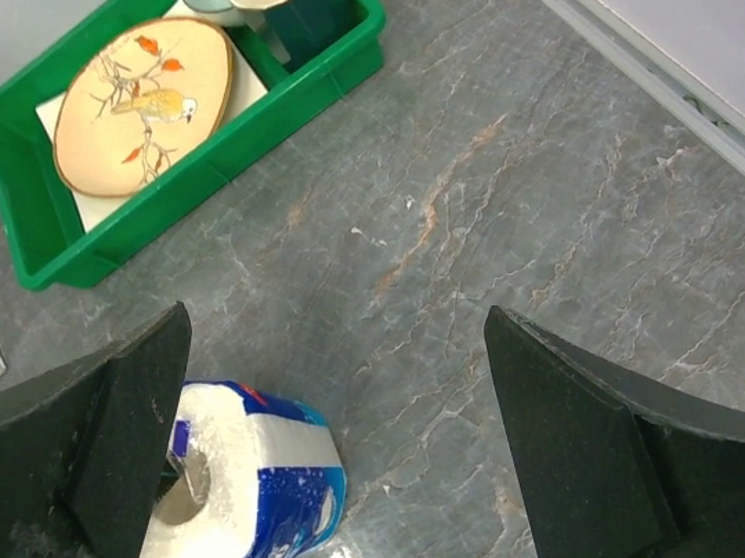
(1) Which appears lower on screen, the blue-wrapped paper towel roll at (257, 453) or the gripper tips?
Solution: the blue-wrapped paper towel roll at (257, 453)
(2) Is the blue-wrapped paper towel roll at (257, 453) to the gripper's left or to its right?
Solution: left
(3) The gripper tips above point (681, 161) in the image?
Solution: no
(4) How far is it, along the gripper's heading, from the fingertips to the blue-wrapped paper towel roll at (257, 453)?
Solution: around 1.6 cm
